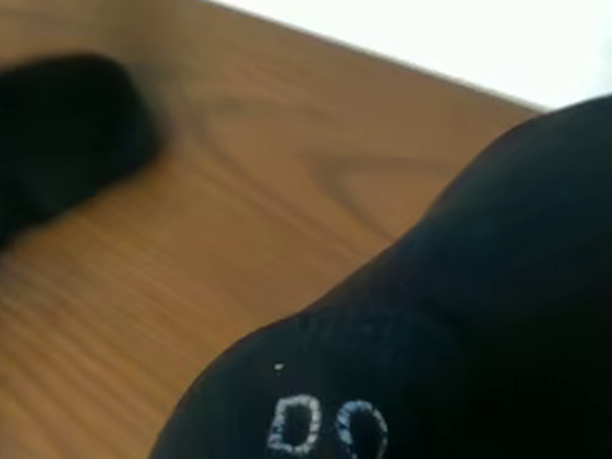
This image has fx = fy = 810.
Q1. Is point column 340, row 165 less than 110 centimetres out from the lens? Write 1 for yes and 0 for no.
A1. 1

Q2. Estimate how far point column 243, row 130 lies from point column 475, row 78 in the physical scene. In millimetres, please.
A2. Just about 172 millimetres.

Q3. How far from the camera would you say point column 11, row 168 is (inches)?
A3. The camera is 22.6 inches from point column 11, row 168.

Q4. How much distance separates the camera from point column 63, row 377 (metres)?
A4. The camera is 0.527 metres from point column 63, row 377.

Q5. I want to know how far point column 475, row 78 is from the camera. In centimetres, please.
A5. About 56.2 centimetres from the camera.

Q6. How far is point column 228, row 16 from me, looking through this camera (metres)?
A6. That's 0.651 metres.

